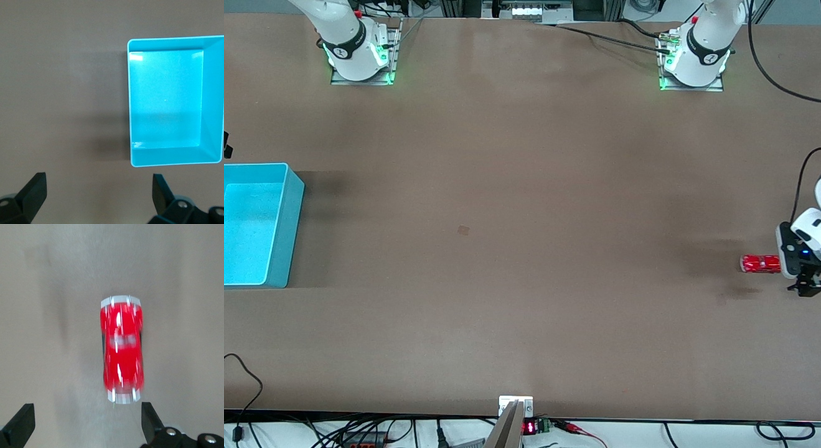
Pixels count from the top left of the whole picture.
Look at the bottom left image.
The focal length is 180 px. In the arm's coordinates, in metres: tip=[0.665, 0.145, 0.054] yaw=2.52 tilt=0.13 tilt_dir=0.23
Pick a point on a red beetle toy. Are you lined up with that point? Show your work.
Red beetle toy: at (121, 349)
Spot straight below the gripper: (96, 379)
Offset right in the picture ~ 0.030 m
Offset up in the picture ~ 0.050 m
Picture right, in the arm's axes = (cos(yaw), sin(yaw)) = (cos(2.52), sin(2.52)) = (-0.813, 0.582)
Picture up, in the arm's axes = (-sin(yaw), cos(yaw)) = (-0.582, -0.813)
Move = offset right * picture right + offset up * picture up = 0.030 * (-0.813, 0.582) + 0.050 * (-0.582, -0.813) = (-0.053, -0.023) m
New position = tip + move = (0.665, 0.145) + (-0.053, -0.023) = (0.612, 0.122) m
Distance to move = sqrt((-0.053)**2 + (-0.023)**2) = 0.058 m
Lined up (within 0.02 m)? 0.058 >= 0.02, so no
